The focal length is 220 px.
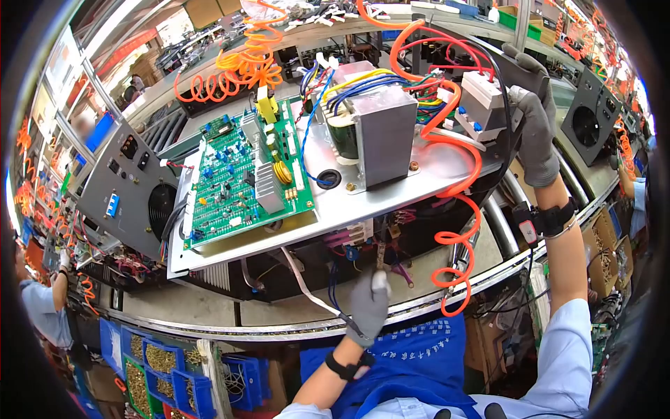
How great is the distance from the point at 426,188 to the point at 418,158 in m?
0.05

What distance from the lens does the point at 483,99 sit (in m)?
0.17

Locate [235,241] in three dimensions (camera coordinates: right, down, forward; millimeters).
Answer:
(-121, 48, 237)

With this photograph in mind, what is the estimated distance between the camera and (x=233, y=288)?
39.5 centimetres

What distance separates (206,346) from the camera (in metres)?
0.39

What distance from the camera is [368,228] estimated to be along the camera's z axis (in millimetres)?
360

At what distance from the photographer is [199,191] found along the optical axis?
263mm

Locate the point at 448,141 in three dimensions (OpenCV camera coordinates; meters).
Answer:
(0.148, -0.079, 0.243)

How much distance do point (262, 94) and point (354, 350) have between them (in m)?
0.43

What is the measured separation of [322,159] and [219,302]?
488 mm

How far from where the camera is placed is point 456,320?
0.45 m

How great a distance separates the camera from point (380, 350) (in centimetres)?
44.8

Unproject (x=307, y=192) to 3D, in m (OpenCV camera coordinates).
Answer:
(-0.030, -0.010, 0.227)

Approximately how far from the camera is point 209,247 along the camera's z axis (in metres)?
0.24

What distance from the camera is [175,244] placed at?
24.9cm
